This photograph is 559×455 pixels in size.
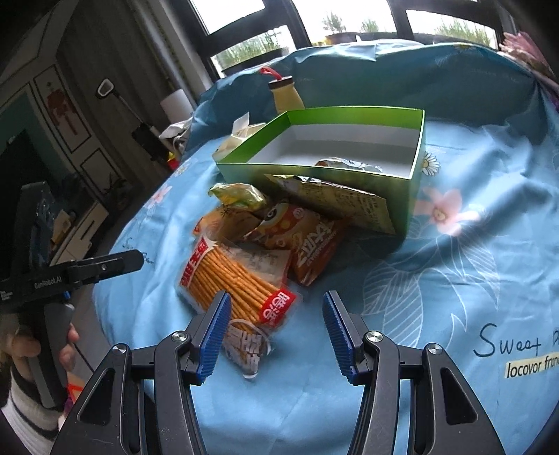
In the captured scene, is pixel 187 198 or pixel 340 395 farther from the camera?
pixel 187 198

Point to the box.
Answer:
(418, 168)

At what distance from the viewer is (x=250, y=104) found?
59.3 cm

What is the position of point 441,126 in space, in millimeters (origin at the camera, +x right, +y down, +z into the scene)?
(329, -226, 295)

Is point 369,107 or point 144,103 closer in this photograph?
point 369,107

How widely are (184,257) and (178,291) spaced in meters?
0.064

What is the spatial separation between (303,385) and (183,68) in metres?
1.624

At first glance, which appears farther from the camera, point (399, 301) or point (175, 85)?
point (175, 85)

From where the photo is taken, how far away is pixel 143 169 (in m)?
1.861

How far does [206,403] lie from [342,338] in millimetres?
147

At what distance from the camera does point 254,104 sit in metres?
0.585

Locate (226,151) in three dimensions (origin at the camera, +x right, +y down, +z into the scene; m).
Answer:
(-0.103, -0.178, 0.404)

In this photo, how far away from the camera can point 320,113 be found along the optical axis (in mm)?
343

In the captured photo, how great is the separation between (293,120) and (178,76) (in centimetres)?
118.2

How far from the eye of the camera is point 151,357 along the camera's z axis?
6.7 cm

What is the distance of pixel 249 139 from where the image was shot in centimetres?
33.8

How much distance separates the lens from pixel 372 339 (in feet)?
0.244

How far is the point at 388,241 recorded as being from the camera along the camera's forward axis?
0.196 metres
